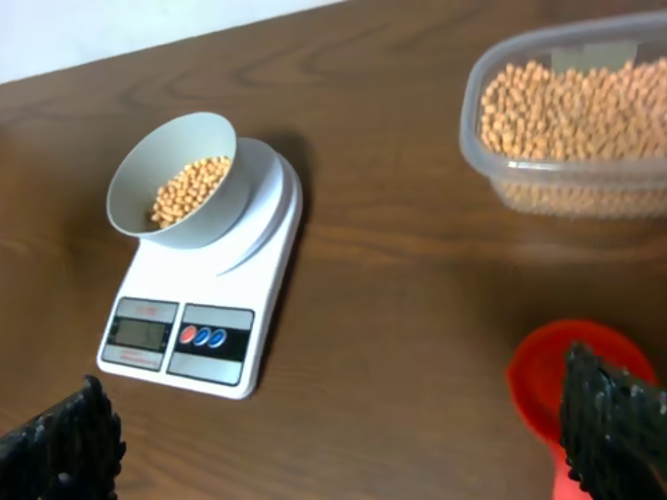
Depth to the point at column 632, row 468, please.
Around 7.0 centimetres

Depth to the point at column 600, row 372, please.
Around 8.3 centimetres

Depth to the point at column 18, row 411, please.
Around 39.2 centimetres

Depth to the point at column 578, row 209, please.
Around 28.5 centimetres

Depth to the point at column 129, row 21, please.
Around 62.8 centimetres

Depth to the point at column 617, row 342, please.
Around 22.6 centimetres

